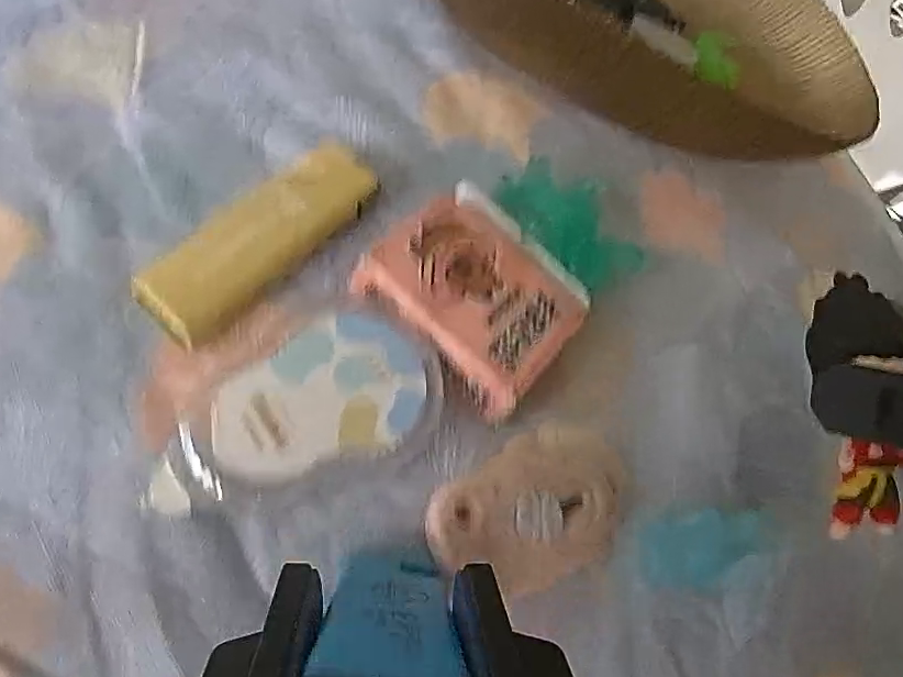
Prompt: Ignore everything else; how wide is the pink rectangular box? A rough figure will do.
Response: 6 cm

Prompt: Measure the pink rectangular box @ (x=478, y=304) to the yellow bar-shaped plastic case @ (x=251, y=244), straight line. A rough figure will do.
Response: 6 cm

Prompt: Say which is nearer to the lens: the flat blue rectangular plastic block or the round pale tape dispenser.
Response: the flat blue rectangular plastic block

